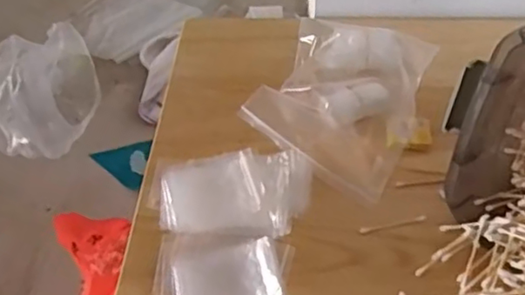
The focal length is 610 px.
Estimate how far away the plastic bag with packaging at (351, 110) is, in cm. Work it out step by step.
Edges: (401, 33), (326, 180)
Actual size ≈ 20.3 cm
Size in pixels = √((401 - 326)² + (180 - 33)²) = 165 px
Distance from the camera = focal length × actual size / size in pixels = 610 × 20.3 / 165 = 75.0 cm
